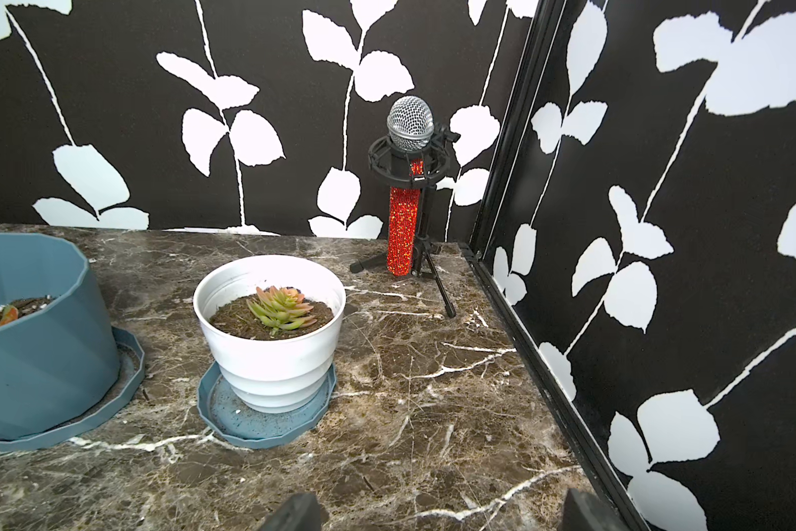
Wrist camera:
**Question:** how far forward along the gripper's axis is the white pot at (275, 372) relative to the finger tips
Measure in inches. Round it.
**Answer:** 7 in.

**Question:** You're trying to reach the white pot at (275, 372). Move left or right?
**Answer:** For the white pot at (275, 372), it's left.

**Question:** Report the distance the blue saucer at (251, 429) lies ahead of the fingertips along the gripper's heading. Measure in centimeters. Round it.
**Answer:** Roughly 19 cm ahead of the tips.

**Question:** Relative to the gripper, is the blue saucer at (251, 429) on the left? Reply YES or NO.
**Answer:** YES

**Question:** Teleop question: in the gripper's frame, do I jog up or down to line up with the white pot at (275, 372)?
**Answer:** Move the gripper down.

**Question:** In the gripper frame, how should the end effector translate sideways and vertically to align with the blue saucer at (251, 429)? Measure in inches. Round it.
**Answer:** Shift 8 in left and 7 in down.

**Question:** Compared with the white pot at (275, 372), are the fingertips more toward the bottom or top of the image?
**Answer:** The fingertips are closer to the bottom edge than the white pot at (275, 372).

